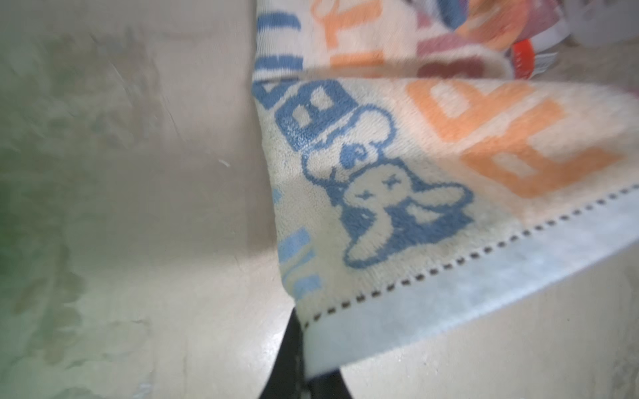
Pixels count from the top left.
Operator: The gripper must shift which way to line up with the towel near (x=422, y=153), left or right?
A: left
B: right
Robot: B: right
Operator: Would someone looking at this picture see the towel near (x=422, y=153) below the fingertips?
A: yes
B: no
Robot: B: no
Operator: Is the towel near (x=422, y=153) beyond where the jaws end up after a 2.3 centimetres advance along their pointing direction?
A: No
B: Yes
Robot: B: Yes
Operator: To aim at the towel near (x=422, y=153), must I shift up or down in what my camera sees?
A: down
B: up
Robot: B: up
